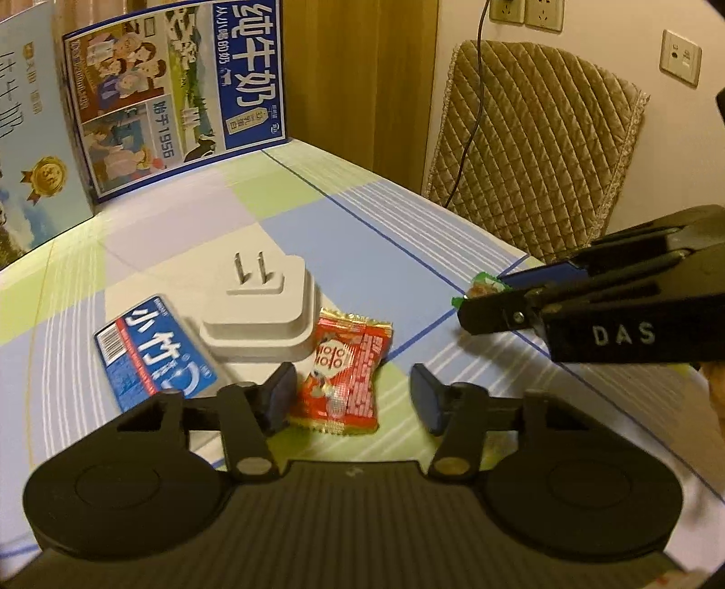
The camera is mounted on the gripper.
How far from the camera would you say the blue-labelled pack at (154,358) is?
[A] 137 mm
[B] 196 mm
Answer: A
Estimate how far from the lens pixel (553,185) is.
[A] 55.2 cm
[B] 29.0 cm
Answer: A
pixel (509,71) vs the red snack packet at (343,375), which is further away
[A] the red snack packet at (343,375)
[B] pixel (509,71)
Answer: B
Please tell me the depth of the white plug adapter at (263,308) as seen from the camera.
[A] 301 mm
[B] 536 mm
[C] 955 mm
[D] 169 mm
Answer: D
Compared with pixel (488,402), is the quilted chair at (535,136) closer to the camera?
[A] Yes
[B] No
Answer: B
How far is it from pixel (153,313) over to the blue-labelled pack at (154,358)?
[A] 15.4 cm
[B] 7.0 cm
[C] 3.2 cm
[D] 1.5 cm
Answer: C
